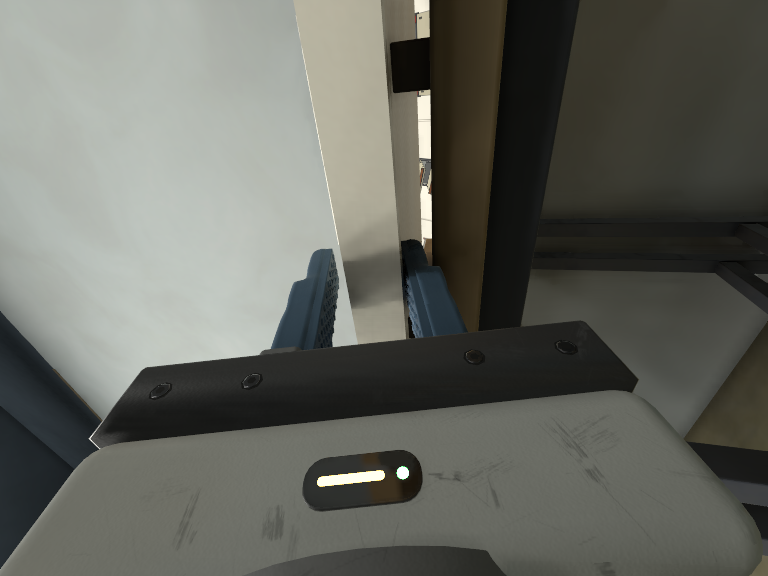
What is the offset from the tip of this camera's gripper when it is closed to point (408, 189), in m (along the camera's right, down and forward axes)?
(0.025, -0.053, 0.050)

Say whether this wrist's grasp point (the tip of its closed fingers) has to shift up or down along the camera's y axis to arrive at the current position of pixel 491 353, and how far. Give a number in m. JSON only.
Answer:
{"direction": "down", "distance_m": 0.029}

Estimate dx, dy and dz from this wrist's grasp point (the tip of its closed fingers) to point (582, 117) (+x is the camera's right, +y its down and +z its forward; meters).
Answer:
(0.383, -0.309, 0.435)

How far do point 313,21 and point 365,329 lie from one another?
11.1 cm

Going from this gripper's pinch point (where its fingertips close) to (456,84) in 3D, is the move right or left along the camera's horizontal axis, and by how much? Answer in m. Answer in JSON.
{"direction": "right", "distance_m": 0.033}

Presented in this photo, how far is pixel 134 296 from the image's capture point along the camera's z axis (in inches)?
45.69

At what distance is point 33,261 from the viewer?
117.0cm

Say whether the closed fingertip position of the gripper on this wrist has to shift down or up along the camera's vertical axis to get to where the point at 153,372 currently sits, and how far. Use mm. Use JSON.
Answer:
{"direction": "down", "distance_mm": 34}

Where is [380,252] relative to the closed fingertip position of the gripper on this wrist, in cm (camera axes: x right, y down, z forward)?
(0.7, 0.0, -4.0)

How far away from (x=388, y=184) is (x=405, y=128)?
0.107 meters

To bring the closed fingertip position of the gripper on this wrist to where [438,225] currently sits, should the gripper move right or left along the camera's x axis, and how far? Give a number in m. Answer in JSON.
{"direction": "right", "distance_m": 0.032}

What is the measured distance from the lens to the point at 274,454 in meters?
0.056

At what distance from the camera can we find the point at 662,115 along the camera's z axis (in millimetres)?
572

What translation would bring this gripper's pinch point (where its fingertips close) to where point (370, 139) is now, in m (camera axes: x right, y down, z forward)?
(0.004, -0.034, -0.062)

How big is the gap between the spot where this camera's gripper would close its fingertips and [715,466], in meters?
0.319

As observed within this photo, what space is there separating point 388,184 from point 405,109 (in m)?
0.111

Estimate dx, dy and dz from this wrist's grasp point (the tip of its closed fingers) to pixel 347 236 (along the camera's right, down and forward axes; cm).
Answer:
(-0.6, -0.6, -4.1)

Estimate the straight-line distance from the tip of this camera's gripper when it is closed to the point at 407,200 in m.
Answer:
0.070

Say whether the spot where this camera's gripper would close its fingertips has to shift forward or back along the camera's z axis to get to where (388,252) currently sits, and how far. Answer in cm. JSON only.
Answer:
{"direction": "back", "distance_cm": 4.1}

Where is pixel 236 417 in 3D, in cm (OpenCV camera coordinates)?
(-3.0, 2.6, 6.4)
